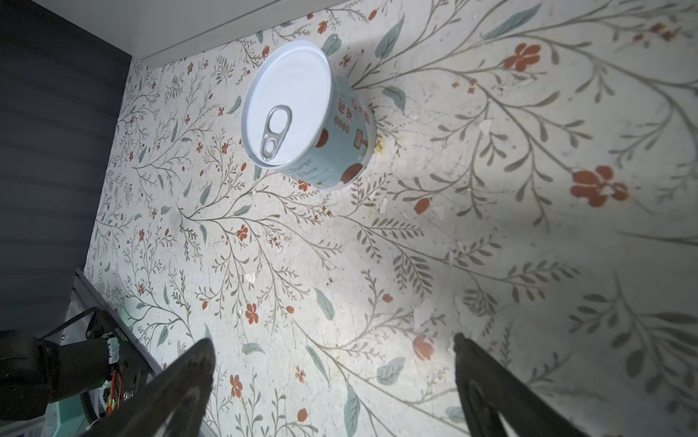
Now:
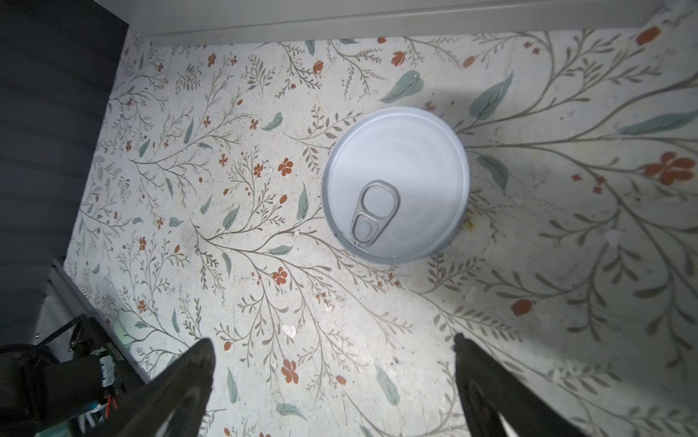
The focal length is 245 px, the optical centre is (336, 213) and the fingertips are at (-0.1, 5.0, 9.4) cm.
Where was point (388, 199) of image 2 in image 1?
[283, 117]
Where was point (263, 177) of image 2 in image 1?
[228, 153]
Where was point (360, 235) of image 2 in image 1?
[267, 151]
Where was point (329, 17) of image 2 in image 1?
[271, 2]
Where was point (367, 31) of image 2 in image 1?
[299, 11]
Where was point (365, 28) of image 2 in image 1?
[297, 7]
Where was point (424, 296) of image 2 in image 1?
[349, 218]
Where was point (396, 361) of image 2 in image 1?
[330, 280]
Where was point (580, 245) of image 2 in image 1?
[461, 140]
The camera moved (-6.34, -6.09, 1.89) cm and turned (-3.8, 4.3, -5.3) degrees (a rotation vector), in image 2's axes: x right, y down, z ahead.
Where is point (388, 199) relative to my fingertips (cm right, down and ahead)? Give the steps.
Match in image 1: (283, 117)
Lens distortion: small
Without the rotation = (283, 117) rotated by (3.8, -4.3, 5.3) degrees = (272, 90)
Disparity in x = 272 − 388 = -116 px
Pixels from centre = 272 − 336 = -64 px
Depth = (focal length × move right − pixels from centre × move ahead) ÷ disparity = (245 × (-6.34) − (-64) × 1.89) ÷ (-116) = (-1553.3 − (-120.96)) ÷ (-116) = -1432.34 ÷ (-116) = 12.3 cm
Right of the camera = (x − centre x) × depth ÷ focal length = (388 − 336) × 12.3 ÷ 245 = 2.6 cm
Down from the camera = (y − centre y) × depth ÷ focal length = (199 − 213) × 12.3 ÷ 245 = -0.7 cm
Offset = (right, down, depth) − fingertips = (2.6, -0.7, 12.3) − (-0.1, 5.0, 9.4) = (2.7, -5.7, 2.9) cm
Would closing now pinch that exact spot? no
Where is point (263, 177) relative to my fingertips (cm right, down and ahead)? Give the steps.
Match in image 1: (228, 153)
Lens distortion: small
Without the rotation = (228, 153) rotated by (3.8, -4.3, 5.3) degrees = (210, 122)
Disparity in y = 122 − 177 = -55 px
Pixels from centre = 122 − 213 = -91 px
Depth = (focal length × move down − pixels from centre × move ahead) ÷ disparity = (245 × (-6.09) − (-91) × 1.89) ÷ (-55) = (-1492.05 − (-171.99)) ÷ (-55) = -1320.06 ÷ (-55) = 24.0 cm
Right of the camera ≈ -7.2 cm
Down from the camera ≈ -3.3 cm
Offset = (right, down, depth) − fingertips = (-7.2, -3.3, 24.0) − (-0.1, 5.0, 9.4) = (-7.1, -8.3, 14.6) cm
Would closing now pinch that exact spot? no
